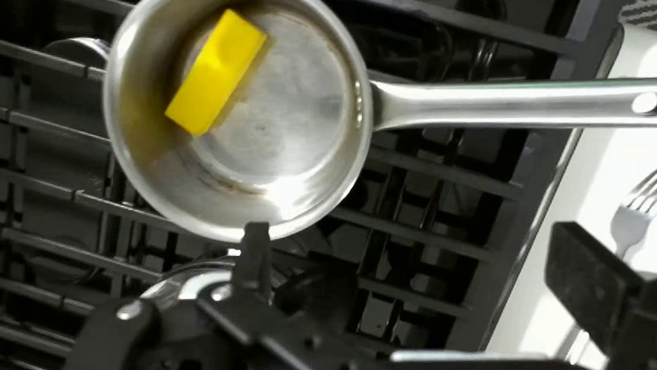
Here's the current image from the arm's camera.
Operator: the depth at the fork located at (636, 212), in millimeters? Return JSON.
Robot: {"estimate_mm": 418}
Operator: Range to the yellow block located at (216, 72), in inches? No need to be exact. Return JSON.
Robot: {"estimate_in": 13}
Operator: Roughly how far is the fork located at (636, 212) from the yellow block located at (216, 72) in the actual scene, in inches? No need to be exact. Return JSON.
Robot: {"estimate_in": 14}
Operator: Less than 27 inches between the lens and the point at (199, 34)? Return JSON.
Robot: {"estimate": true}
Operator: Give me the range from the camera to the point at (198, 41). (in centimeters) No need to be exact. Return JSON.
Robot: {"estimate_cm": 34}
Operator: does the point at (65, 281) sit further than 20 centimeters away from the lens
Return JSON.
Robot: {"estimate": true}
